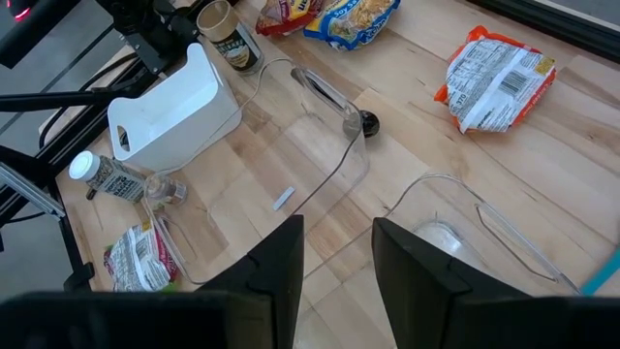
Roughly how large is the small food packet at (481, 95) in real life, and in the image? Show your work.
Real size: about 12.8 cm
Edge pixels: (457, 126), (522, 43)
Size in pixels = sqrt((522 - 457)^2 + (126 - 43)^2) = 105 px
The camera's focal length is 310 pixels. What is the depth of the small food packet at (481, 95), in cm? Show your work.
Depth = focal length * real size / size in pixels = 310 * 12.8 / 105 = 37.8 cm
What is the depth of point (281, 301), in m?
0.064
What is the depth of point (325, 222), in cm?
40.9
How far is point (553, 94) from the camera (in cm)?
36.8
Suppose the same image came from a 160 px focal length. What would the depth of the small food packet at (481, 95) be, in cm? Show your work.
Depth = focal length * real size / size in pixels = 160 * 12.8 / 105 = 19.5 cm
